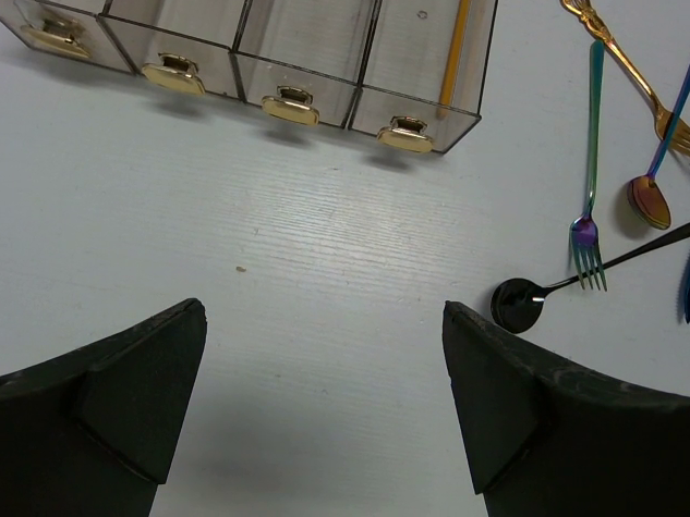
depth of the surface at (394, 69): 336mm
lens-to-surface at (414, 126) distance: 292mm
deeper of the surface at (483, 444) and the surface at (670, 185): The surface at (670, 185)
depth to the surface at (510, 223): 333mm
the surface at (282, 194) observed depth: 314mm
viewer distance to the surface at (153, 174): 305mm
